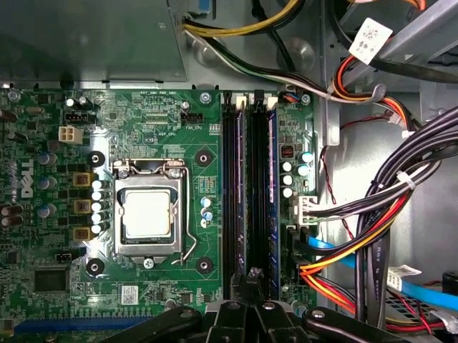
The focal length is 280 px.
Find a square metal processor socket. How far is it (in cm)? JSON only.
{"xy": [147, 206], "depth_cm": 19.2}
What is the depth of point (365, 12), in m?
0.190
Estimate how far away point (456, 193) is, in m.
0.233
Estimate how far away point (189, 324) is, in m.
0.101
